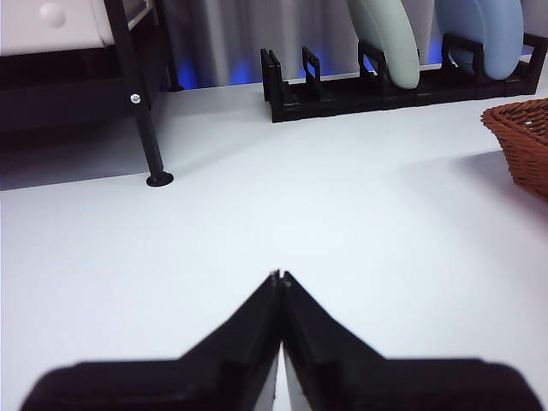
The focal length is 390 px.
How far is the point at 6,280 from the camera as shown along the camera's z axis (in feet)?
1.008

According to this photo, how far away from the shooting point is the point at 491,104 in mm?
566

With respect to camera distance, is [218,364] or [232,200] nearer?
[218,364]

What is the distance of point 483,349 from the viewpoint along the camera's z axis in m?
0.233

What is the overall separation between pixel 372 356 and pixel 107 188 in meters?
0.404

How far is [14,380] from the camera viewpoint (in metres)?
0.233

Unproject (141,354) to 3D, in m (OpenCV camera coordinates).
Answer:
(-0.086, 0.093, 0.244)

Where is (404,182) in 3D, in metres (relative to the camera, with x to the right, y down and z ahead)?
(0.127, -0.024, 0.398)

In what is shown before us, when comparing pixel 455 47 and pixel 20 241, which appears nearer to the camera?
pixel 20 241

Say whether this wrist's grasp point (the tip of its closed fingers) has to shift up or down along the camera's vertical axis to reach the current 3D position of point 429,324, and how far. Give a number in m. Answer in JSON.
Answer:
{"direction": "down", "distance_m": 0.049}

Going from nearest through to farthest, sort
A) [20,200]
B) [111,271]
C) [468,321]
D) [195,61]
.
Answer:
[468,321] < [111,271] < [20,200] < [195,61]

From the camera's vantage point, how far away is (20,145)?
21.07 inches

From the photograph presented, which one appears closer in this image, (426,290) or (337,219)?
(426,290)

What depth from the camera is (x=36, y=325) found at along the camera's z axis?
26.7 centimetres

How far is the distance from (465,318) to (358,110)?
38.2 centimetres

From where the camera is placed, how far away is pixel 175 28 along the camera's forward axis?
0.686m

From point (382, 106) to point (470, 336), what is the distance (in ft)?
1.316

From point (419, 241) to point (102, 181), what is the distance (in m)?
0.339

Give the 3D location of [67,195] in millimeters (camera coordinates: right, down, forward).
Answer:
(-226, -11, 415)

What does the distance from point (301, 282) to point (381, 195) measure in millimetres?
142

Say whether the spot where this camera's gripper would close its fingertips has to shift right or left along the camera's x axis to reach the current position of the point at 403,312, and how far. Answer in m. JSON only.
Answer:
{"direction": "right", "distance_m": 0.082}

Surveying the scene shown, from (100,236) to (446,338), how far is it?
0.290 meters

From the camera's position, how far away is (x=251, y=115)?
1.943 ft

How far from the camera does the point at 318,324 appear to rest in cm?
9.2

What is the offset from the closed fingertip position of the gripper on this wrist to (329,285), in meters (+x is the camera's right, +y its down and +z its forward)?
(0.036, 0.031, 0.150)

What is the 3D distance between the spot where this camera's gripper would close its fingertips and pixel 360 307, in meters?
0.148

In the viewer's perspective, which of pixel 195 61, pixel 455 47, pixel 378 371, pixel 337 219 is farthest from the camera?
pixel 195 61
